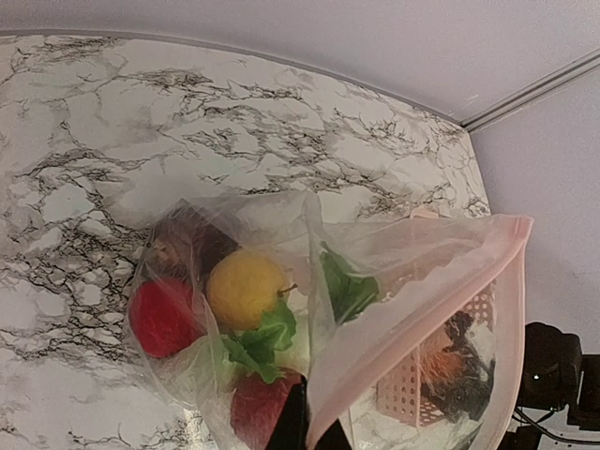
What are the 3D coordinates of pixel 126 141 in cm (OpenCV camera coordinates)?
(-20.4, -10.2, 31.0)

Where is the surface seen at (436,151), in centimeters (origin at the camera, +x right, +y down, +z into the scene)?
(27.8, -17.0, 62.3)

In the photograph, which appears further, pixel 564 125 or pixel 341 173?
pixel 564 125

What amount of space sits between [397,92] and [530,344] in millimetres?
546

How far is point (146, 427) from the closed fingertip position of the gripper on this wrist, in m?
0.267

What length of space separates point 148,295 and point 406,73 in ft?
1.911

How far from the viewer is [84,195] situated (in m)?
0.275

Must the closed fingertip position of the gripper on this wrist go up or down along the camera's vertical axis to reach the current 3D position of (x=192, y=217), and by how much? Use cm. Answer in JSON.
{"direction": "up", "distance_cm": 6.8}

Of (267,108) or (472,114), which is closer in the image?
(267,108)

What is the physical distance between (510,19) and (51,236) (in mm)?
736

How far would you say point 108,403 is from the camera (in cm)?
23.8

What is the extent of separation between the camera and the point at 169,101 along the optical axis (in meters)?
0.347

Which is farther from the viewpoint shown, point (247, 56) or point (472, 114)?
point (472, 114)

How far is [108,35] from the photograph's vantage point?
1.043 ft

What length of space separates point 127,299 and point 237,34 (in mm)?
398

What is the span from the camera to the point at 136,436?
24.1 centimetres

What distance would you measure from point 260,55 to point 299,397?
0.486 meters

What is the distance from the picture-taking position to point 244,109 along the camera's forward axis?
40.2 centimetres

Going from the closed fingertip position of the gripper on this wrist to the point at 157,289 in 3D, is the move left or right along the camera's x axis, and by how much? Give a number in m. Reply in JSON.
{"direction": "left", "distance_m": 0.137}

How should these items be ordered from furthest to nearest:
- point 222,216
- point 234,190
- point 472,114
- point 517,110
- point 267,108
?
1. point 472,114
2. point 517,110
3. point 267,108
4. point 234,190
5. point 222,216

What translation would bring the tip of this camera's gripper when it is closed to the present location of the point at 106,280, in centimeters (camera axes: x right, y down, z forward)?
(-19.9, -0.4, 17.7)

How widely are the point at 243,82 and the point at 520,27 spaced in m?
0.510

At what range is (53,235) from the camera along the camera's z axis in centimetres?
24.9

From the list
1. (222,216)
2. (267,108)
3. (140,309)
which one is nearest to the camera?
(140,309)

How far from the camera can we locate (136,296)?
0.270 meters

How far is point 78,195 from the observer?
271 millimetres

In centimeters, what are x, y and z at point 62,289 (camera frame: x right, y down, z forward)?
(-23.8, 5.7, 24.4)
